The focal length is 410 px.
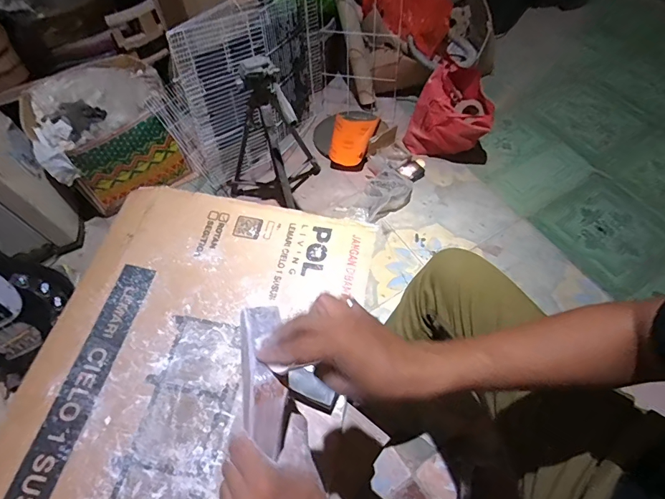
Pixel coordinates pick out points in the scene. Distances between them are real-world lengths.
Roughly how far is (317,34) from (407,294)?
1129mm

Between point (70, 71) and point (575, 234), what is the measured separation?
1693 mm

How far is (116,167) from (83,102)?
0.206 metres

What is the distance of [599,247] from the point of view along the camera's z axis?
1.290 meters

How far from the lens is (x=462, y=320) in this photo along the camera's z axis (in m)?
0.614

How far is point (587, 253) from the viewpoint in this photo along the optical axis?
1.289m

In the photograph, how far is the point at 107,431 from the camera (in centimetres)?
64.2

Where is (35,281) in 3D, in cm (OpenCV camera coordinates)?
(-70.3, 7.7, 97.9)

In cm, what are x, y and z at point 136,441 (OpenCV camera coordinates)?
(-30.8, 30.3, 63.8)

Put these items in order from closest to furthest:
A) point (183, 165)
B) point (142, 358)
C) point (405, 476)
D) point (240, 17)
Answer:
point (142, 358), point (405, 476), point (240, 17), point (183, 165)

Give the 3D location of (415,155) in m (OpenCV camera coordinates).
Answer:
(0.307, -0.343, 1.495)

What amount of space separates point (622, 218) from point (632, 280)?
0.207 m

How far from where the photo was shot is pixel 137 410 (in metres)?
0.661

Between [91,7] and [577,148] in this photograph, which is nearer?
[91,7]

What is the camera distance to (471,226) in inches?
52.60

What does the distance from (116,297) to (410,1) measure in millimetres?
1401

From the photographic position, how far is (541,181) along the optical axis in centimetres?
147.2

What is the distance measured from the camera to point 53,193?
4.027ft

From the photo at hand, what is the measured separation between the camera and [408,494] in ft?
3.120

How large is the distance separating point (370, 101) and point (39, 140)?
1.109 metres

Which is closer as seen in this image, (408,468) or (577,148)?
(408,468)

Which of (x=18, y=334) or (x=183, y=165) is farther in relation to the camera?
(x=183, y=165)

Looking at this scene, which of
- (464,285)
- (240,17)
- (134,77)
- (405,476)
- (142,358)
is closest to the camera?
(464,285)
